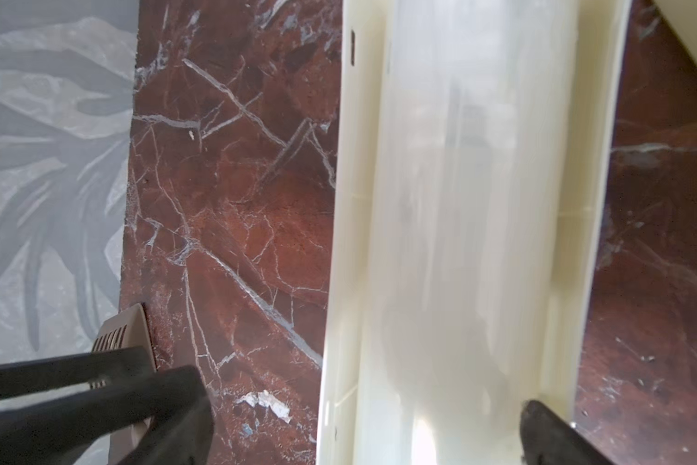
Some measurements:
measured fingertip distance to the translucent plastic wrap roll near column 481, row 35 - 4.6 in
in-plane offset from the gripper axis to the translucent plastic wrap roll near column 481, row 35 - right 1.4 in and up 3.8 in
